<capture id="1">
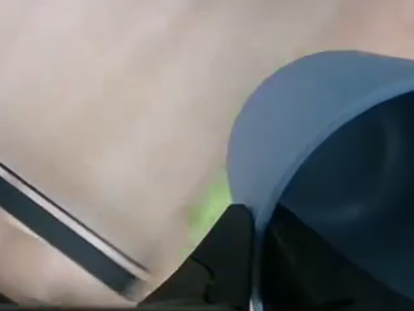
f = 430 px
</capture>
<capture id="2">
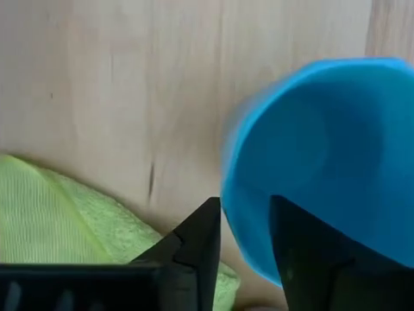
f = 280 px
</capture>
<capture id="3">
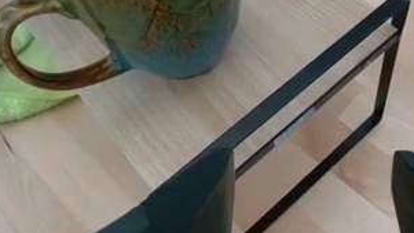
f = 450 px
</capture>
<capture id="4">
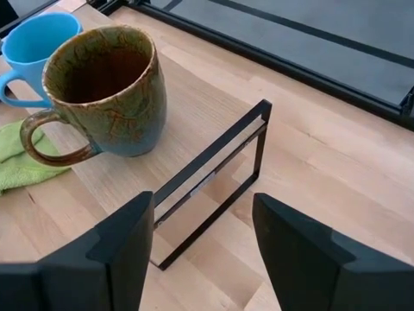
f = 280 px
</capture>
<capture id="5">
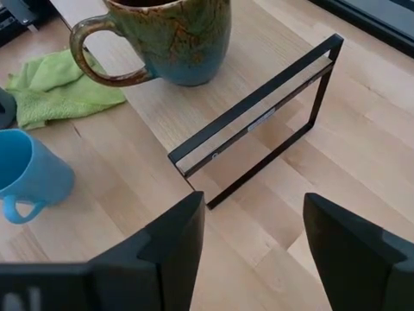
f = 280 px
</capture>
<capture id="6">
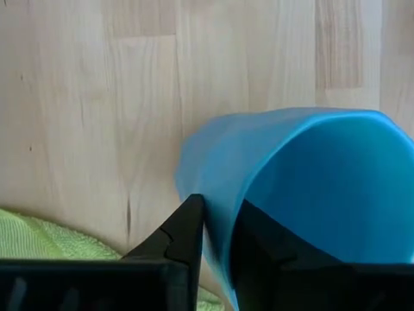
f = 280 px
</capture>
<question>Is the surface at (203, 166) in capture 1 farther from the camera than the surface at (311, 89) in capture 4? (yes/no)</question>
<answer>No.</answer>
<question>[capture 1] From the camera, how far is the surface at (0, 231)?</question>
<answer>Approx. 14.5 inches.</answer>
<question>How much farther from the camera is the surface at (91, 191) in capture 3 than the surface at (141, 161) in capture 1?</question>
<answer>3.9 inches.</answer>
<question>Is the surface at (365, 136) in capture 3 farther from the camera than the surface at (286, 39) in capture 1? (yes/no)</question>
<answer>Yes.</answer>
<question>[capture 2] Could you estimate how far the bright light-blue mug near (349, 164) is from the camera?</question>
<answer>Approx. 5.7 inches.</answer>
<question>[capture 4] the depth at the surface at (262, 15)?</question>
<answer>Approx. 88.6 inches.</answer>
